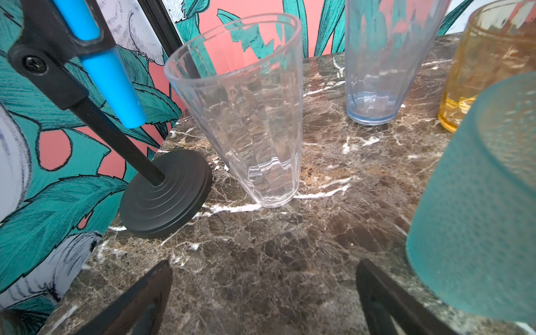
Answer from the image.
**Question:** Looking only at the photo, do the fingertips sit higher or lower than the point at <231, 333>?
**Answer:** Higher.

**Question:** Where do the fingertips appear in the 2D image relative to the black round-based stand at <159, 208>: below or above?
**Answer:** Below.

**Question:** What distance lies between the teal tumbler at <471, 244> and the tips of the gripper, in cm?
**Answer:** 9.1 cm.

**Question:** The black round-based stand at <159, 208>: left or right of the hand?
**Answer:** Left.

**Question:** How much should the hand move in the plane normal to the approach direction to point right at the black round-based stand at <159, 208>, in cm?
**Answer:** Left 11.1 cm / down 4.8 cm.

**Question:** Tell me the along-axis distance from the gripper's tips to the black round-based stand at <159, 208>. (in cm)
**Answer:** 10.4 cm.

